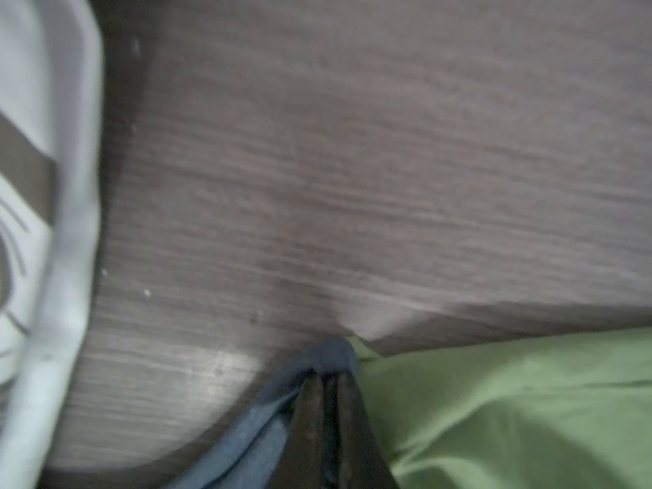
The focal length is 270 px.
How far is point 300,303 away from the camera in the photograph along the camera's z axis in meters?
0.096

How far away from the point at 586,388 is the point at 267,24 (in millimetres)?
160

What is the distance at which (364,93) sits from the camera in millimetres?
83

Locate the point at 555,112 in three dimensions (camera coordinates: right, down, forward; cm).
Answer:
(7.4, -4.0, 8.8)

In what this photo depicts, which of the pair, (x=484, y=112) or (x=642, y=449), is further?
(x=642, y=449)

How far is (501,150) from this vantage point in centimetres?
8.9

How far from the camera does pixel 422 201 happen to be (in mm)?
91

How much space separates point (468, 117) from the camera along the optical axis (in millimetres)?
87

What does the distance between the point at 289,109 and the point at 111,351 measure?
0.322 feet

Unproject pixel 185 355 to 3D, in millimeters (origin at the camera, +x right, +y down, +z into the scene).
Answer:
(-50, 37, 98)

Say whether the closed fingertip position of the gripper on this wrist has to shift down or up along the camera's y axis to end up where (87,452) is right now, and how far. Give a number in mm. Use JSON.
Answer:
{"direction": "down", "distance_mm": 24}

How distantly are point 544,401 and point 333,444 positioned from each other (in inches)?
3.34

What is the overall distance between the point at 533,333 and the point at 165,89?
0.147 meters

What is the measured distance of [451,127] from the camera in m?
0.087

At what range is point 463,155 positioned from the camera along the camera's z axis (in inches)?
3.50

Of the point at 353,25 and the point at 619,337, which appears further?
the point at 619,337

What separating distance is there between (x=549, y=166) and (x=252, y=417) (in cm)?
12.9

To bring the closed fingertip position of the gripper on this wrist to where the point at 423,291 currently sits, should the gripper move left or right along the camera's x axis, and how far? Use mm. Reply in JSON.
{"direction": "right", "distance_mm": 37}

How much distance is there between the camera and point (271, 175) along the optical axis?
0.087 m

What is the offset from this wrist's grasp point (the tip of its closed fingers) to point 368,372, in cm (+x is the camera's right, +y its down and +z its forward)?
(1.7, -0.6, 0.5)

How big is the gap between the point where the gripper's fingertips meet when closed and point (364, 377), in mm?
17

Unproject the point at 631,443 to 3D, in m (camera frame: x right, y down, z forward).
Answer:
(0.119, 0.073, 0.110)

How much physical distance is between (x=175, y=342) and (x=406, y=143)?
101mm

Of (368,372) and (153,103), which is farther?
(368,372)

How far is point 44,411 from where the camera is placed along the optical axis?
89 millimetres
